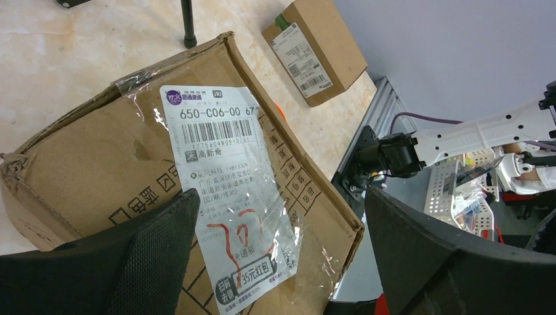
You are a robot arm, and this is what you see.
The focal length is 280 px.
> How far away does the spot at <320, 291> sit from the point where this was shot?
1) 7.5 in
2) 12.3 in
1
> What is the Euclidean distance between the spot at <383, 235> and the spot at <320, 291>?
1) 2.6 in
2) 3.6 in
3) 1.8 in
2
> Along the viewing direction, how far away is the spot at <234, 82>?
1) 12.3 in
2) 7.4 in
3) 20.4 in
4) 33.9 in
2
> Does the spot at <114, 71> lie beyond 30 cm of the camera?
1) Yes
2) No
1
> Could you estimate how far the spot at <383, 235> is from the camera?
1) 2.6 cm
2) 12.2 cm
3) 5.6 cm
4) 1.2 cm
2
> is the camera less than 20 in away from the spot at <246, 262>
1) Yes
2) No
1
